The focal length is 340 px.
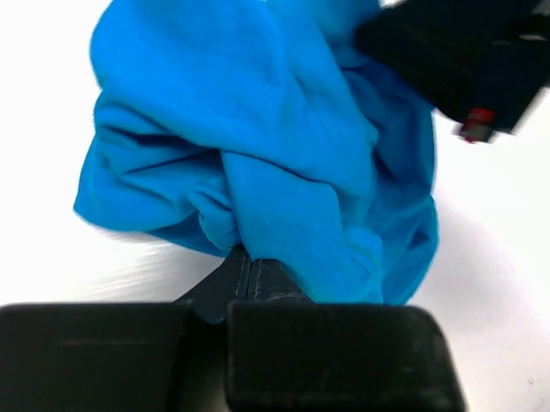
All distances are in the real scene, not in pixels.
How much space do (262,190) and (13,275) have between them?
182mm

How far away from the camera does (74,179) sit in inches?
8.37

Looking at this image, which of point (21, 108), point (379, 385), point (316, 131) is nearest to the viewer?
point (379, 385)

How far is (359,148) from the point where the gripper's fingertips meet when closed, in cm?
6.8

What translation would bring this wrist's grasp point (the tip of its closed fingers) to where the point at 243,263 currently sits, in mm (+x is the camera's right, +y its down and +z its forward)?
(-3, 1, -37)

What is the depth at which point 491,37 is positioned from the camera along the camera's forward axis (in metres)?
0.138

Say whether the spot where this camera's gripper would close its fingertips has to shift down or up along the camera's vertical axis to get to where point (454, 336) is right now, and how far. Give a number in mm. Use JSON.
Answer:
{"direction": "down", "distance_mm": 101}

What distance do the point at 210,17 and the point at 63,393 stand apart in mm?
138

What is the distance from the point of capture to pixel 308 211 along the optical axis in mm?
124

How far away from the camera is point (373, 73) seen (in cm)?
19.9

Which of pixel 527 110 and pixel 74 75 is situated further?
pixel 74 75

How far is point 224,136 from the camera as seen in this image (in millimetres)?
121

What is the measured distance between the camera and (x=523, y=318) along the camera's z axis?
0.334m

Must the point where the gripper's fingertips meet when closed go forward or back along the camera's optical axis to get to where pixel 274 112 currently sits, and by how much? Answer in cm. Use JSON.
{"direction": "back", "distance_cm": 2.2}

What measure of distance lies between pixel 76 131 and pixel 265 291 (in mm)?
187

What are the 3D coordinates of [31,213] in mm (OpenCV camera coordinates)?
(-147, 2, 206)

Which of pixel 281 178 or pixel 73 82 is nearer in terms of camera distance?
pixel 281 178

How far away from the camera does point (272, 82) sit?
131 mm

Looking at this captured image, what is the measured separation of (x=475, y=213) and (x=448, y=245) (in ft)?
0.138

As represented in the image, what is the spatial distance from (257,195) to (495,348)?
334 mm

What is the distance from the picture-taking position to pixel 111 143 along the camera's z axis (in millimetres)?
150

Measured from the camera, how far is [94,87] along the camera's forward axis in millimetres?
213

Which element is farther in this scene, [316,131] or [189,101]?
[316,131]

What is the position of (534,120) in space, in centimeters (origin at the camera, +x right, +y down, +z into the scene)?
(26.1, -8.7, 32.7)

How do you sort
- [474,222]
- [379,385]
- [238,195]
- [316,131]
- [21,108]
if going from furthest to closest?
[474,222] > [21,108] > [316,131] > [238,195] > [379,385]

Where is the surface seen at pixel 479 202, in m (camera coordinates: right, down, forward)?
(0.195, -0.006, 0.310)

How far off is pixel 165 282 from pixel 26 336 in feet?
0.683
